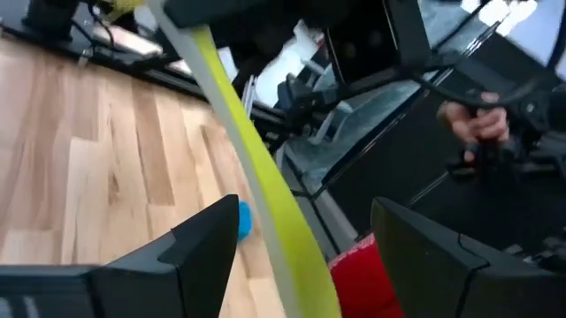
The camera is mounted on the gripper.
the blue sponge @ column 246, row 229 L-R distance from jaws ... Left: 71 mm
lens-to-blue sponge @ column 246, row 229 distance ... 444 mm
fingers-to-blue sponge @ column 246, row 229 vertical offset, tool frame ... Down: 195 mm
